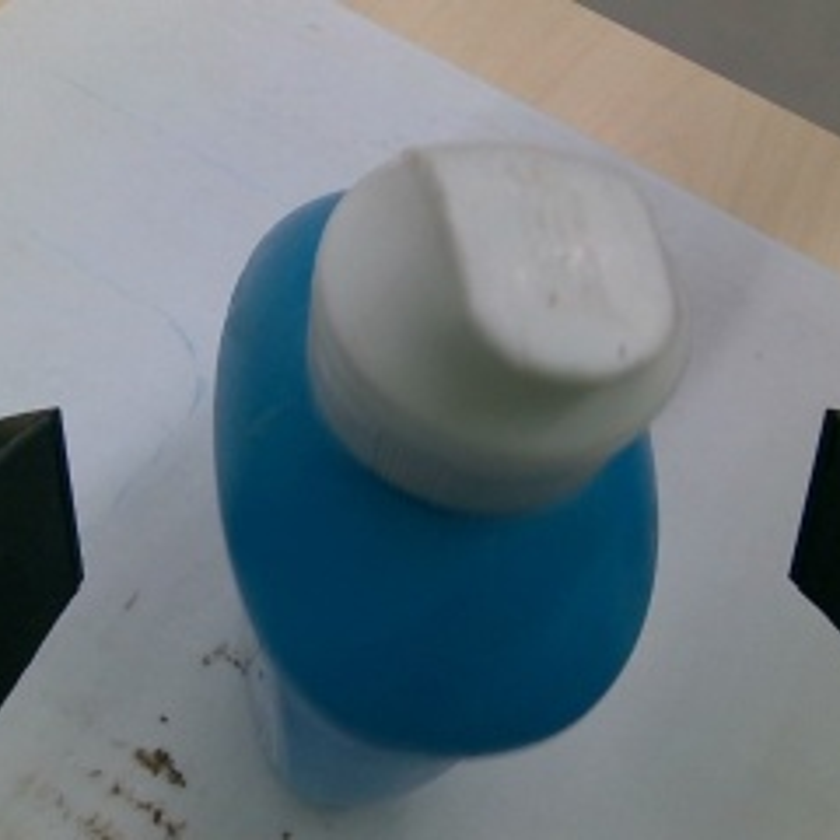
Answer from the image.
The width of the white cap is 1 inch.
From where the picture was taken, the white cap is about 2 inches away.
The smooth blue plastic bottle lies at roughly 3 inches from the camera.
